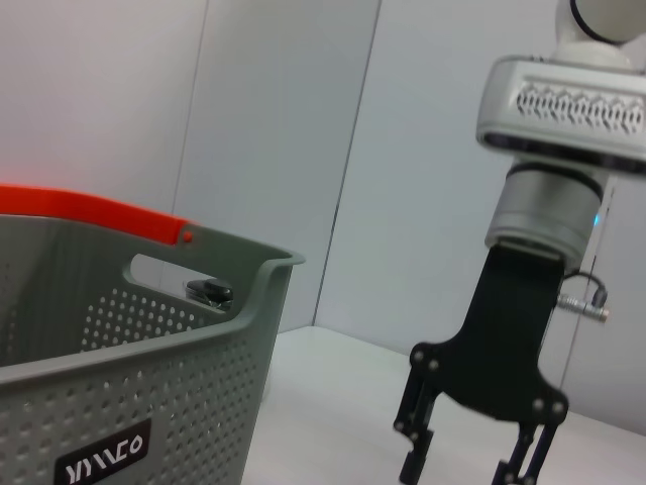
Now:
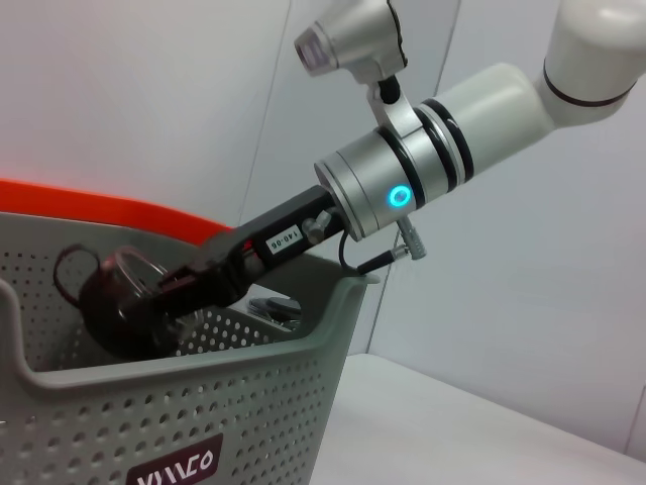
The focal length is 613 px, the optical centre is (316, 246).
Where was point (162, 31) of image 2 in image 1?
[77, 16]
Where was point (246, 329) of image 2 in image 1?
[181, 313]
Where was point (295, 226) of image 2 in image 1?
moved
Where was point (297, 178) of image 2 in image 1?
[230, 158]
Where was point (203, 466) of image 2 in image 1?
[133, 450]
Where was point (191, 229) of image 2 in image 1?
[120, 217]
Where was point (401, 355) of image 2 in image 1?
[344, 325]
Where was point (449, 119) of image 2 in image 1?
moved
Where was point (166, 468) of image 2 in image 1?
[94, 455]
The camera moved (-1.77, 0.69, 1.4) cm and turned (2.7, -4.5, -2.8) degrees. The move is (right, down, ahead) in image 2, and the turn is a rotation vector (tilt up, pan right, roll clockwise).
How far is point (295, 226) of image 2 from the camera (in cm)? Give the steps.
Same point in image 1: it moved, so can't triangulate
Estimated depth ~ 39.5 cm
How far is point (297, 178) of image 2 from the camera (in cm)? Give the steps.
Same point in image 1: (230, 158)
Lens distortion: small
With the camera's turn undone = (230, 158) rotated by (-2.7, 4.5, 2.8) degrees = (283, 185)
Disparity in x = 283 - 297 = -14 px
Pixels from centre = 283 - 316 = -33 px
Depth = (focal length * move right - pixels from centre * move ahead) / disparity = (613 * (-1.77) - (-33) * 1.4) / (-14) = (-1085.01 - (-46.2)) / (-14) = -1038.81 / (-14) = 74.2 cm
